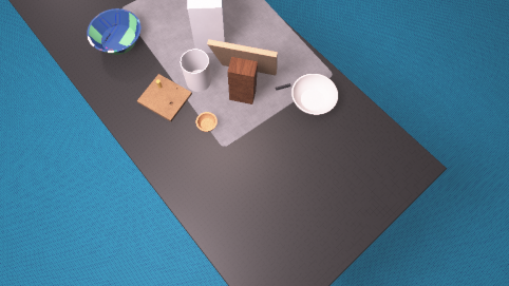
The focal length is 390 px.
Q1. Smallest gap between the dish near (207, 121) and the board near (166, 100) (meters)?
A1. 0.06m.

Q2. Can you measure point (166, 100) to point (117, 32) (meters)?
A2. 0.27m.

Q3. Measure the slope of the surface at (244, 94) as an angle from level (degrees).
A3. 90 degrees.

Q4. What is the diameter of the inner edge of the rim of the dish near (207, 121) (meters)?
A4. 0.04m.

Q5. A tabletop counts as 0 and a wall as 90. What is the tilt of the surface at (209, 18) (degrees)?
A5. 90 degrees.

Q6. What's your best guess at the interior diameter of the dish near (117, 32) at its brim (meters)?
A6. 0.13m.

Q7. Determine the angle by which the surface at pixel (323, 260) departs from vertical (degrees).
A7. 90 degrees.

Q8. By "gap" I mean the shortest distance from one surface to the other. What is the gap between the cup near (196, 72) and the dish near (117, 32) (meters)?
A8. 0.16m.

